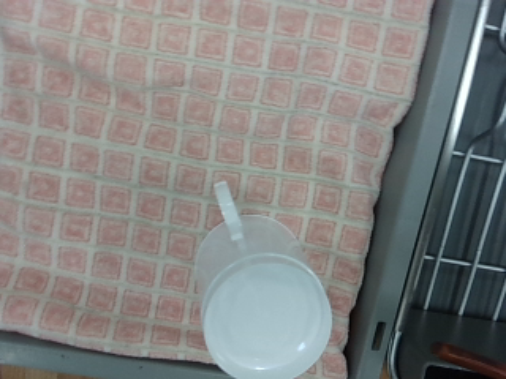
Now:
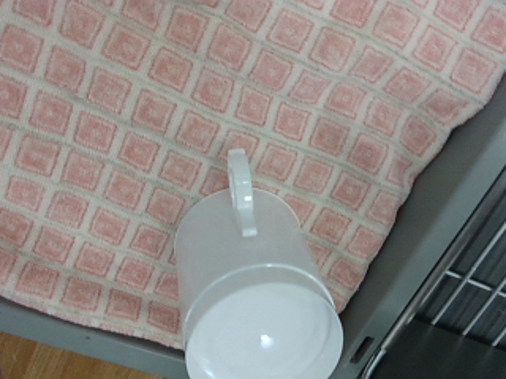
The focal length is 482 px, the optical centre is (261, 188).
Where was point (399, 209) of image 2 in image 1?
[374, 205]
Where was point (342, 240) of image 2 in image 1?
[333, 242]
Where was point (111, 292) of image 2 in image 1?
[154, 327]
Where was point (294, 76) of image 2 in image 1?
[254, 119]
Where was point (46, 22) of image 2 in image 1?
[64, 128]
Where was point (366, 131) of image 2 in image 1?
[324, 147]
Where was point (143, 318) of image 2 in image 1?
[182, 342]
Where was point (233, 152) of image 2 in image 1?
[217, 185]
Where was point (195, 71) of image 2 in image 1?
[178, 135]
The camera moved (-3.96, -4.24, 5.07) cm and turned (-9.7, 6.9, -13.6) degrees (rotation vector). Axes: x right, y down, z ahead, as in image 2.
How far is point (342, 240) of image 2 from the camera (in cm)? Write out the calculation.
Match in image 1: (333, 242)
Lens distortion: small
Without the rotation = (333, 242) rotated by (9.7, -6.9, 13.6) degrees = (270, 169)
Shift in x = 270 - 342 = -72 px
Pixels from centre = 270 - 261 = 9 px
Depth = (focal length * move right - pixels from centre * move ahead) / shift = (482 * (-3.96) - 9 * 5.07) / (-72) = (-1908.72 - 45.63) / (-72) = -1954.35 / (-72) = 27.1 cm
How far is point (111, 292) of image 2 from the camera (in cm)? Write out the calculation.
Match in image 1: (154, 327)
Lens distortion: small
Without the rotation = (154, 327) rotated by (9.7, -6.9, 13.6) degrees = (75, 210)
Shift in y = 210 - 292 = -82 px
Pixels from centre = 210 - 188 = 22 px
Depth = (focal length * move down - pixels from centre * move ahead) / shift = (482 * (-4.24) - 22 * 5.07) / (-82) = (-2043.68 - 111.54) / (-82) = -2155.22 / (-82) = 26.3 cm
